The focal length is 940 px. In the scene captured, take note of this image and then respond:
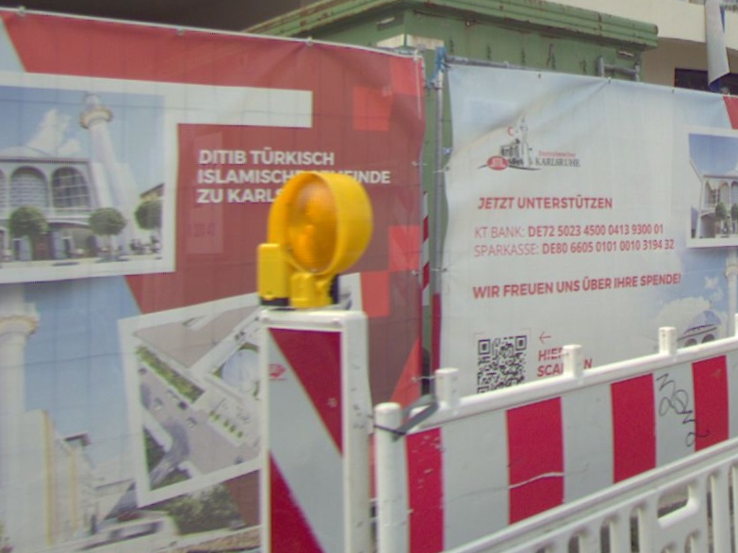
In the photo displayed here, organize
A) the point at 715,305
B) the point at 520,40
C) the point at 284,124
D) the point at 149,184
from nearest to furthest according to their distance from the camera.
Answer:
the point at 149,184, the point at 284,124, the point at 715,305, the point at 520,40

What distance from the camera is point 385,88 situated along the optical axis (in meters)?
3.66

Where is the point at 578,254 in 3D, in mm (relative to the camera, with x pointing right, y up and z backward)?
(965, 92, -4248)

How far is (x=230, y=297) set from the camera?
136 inches

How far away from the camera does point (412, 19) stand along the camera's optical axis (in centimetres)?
592

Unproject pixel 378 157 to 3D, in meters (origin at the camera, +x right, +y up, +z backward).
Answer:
(0.04, 0.45, -3.69)

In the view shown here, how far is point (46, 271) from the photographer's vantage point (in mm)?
3126

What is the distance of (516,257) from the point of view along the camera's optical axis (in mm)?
4111

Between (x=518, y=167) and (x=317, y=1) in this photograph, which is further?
(x=317, y=1)

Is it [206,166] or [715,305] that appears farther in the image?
[715,305]

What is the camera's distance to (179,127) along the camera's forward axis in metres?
3.32

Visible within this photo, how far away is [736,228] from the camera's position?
4.84 meters

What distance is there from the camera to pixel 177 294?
337 cm

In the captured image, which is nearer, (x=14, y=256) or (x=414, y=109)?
(x=14, y=256)

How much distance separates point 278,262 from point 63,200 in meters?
0.74

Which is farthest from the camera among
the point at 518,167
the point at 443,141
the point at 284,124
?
the point at 518,167

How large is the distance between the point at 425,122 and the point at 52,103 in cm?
140

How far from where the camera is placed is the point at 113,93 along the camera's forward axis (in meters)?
3.20

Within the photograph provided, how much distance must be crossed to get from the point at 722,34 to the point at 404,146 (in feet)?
43.8

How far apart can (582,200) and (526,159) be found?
1.22 feet

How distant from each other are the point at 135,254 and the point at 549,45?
4179mm

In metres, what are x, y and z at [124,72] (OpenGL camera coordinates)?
(-0.78, 0.65, -3.22)

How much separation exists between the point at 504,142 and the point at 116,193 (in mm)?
1634
